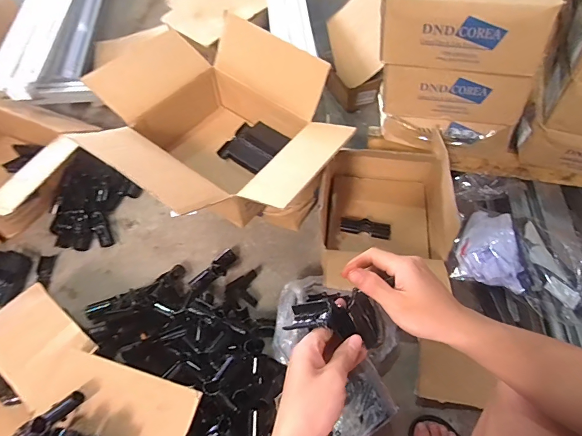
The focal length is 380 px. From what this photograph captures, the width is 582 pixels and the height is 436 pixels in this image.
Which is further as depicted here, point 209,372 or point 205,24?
point 205,24

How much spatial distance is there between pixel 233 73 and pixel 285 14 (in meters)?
0.425

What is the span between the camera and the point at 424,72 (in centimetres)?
78.6

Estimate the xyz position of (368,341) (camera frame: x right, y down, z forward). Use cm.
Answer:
(8.9, 13.9, 41.7)

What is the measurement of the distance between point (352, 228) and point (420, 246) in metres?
0.184

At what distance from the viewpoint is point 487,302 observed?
88.7cm

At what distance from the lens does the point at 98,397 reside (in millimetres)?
697

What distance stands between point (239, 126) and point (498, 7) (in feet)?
2.215

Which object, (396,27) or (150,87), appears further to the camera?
(150,87)

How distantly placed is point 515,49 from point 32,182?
106.6 cm

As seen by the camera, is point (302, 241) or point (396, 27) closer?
point (396, 27)

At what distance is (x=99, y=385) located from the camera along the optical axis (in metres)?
0.704

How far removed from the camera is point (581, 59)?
0.693m

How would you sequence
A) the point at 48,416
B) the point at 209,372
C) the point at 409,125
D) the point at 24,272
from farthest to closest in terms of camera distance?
the point at 24,272 → the point at 409,125 → the point at 209,372 → the point at 48,416

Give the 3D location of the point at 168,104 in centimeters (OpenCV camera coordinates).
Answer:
(-28.7, -27.1, 97.4)

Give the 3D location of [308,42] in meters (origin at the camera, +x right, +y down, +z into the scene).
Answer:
(0.062, -0.543, 1.208)

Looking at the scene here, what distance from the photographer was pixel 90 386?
0.701 m

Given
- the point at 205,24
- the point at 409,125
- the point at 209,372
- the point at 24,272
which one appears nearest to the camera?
the point at 209,372

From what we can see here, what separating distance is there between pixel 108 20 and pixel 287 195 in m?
1.385

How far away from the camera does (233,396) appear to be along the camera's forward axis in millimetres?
733

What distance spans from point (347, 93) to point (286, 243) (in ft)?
1.801

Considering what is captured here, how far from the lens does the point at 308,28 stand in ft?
4.075

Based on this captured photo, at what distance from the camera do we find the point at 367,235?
981 millimetres
